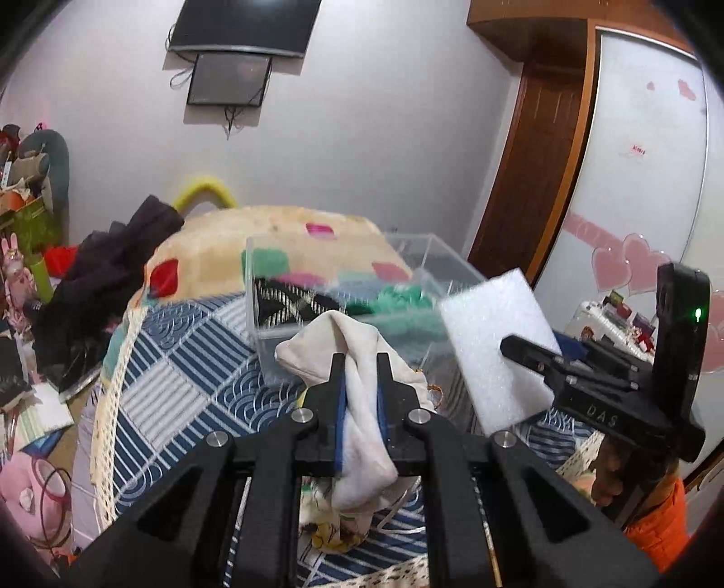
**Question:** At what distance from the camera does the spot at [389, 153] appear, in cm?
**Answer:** ~163.8 cm

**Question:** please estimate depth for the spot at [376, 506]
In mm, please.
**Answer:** ~82 mm

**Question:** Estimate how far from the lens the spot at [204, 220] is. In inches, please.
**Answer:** ~27.7 in

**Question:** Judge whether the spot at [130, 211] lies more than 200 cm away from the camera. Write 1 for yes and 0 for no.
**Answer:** 0

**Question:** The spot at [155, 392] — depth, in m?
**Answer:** ~0.191 m

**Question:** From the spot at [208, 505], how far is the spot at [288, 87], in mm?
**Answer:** ~1634 mm

